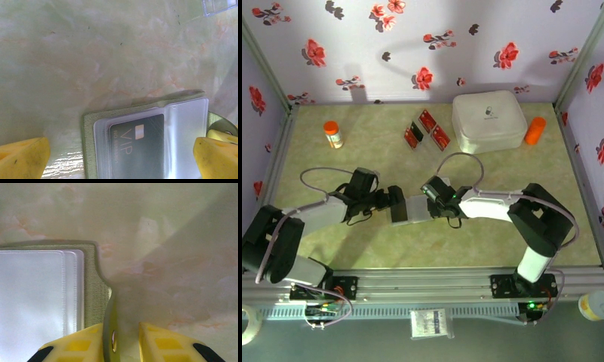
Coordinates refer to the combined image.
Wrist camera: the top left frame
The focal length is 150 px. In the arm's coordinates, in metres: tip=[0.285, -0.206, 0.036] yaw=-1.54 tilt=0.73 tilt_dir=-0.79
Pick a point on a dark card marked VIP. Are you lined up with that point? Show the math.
Dark card marked VIP: pixel (139, 149)
Spot straight below the gripper: (108, 128)
Gap right in the image ≈ 0.030 m
Gap up in the image ≈ -0.023 m
Image right, in the arm's axes = (cos(yaw), sin(yaw)) = (cos(-1.54), sin(-1.54)) = (0.031, -1.000)
Image up, in the arm's axes = (-sin(yaw), cos(yaw)) = (1.000, 0.031)
Move = gap right · image right + gap up · image up = 0.030 · (0.031, -1.000) + (-0.023) · (1.000, 0.031) = (-0.022, -0.031) m
New position = tip + move = (0.285, -0.206) + (-0.022, -0.031) = (0.263, -0.237) m
Distance to move = √((-0.022)² + (-0.031)²) = 0.038 m
Lined up (within 0.02 m)? 0.038 ≥ 0.02, so no
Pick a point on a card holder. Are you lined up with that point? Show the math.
Card holder: pixel (88, 145)
Spot straight below the gripper: (108, 128)
Gap right in the image ≈ -0.012 m
Gap up in the image ≈ -0.014 m
Image right, in the arm's axes = (cos(yaw), sin(yaw)) = (cos(-1.54), sin(-1.54)) = (0.031, -1.000)
Image up, in the arm's axes = (-sin(yaw), cos(yaw)) = (1.000, 0.031)
Move = gap right · image right + gap up · image up = -0.012 · (0.031, -1.000) + (-0.014) · (1.000, 0.031) = (-0.014, 0.012) m
New position = tip + move = (0.285, -0.206) + (-0.014, 0.012) = (0.271, -0.194) m
Distance to move = √((-0.014)² + 0.012²) = 0.018 m
Lined up (within 0.02 m)? 0.018 < 0.02, so yes
